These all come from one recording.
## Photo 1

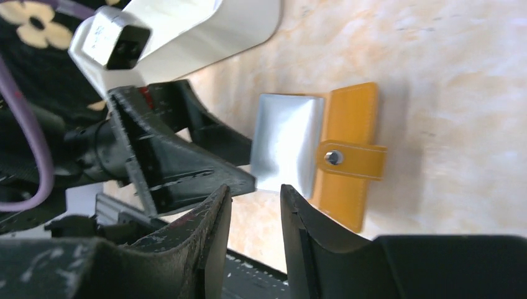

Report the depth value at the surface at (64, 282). roughly 3.0 centimetres
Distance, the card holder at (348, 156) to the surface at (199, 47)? roughly 23.2 centimetres
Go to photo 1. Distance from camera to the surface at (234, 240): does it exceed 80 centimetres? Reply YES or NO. NO
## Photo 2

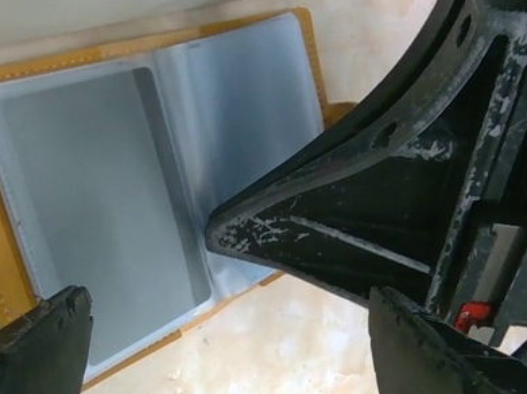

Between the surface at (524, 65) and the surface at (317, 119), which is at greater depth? the surface at (317, 119)
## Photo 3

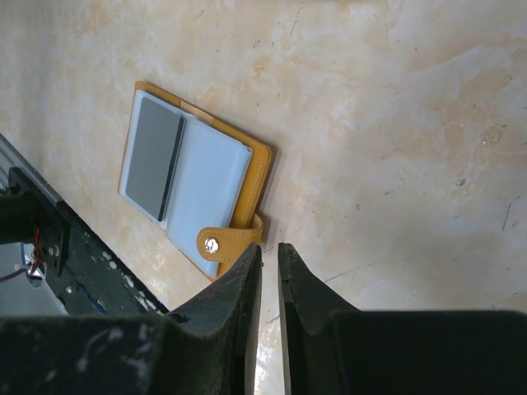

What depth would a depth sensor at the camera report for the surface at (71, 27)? roughly 38.8 centimetres
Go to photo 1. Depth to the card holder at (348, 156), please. roughly 18.0 centimetres
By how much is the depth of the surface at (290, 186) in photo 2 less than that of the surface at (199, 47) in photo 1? 13.8 centimetres
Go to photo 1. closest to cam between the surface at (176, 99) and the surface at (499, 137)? the surface at (499, 137)
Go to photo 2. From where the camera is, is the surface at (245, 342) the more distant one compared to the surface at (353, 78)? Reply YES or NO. NO
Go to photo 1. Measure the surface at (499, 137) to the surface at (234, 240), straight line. roughly 27.5 centimetres
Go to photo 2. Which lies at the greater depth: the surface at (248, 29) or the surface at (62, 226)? the surface at (248, 29)
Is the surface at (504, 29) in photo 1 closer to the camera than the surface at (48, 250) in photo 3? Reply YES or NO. YES
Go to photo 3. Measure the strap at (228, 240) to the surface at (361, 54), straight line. roughly 12.6 centimetres
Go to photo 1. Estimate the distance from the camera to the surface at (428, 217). roughly 18.8 centimetres
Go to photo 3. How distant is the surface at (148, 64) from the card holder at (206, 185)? roughly 13.0 centimetres
